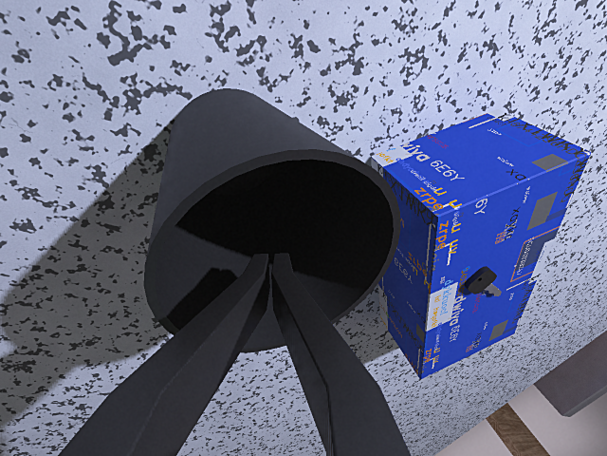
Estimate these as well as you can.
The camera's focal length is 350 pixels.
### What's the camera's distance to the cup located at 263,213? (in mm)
~196mm.

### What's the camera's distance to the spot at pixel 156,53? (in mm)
~155mm.

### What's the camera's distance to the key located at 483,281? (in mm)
~232mm.

